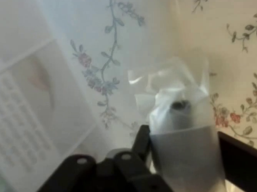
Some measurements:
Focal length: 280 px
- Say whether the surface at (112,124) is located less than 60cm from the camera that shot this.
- yes
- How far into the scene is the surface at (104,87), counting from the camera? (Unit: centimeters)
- Somewhere near 26.8cm.
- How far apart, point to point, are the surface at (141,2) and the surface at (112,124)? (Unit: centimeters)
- Roughly 12.7cm in a straight line.
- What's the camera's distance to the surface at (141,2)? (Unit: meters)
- Looks like 0.215m.
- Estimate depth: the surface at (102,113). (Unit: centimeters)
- 28.6cm, roughly.
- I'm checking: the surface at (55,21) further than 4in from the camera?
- yes
